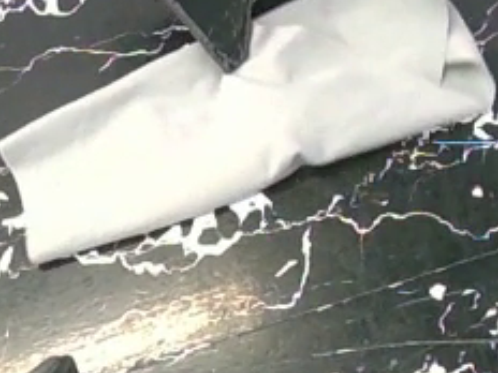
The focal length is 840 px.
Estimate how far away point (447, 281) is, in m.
0.352
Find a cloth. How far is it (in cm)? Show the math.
Pixel: (365, 63)
Edge pixels: (17, 185), (466, 26)
Size in the image = √((466 - 17)² + (185 - 26)²) = 476 px
Actual size ≈ 22.0 cm
Depth = focal length · actual size / size in the image = 840 · 22.0 / 476 = 38.8 cm
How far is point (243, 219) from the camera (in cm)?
37.7
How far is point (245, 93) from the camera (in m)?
0.389
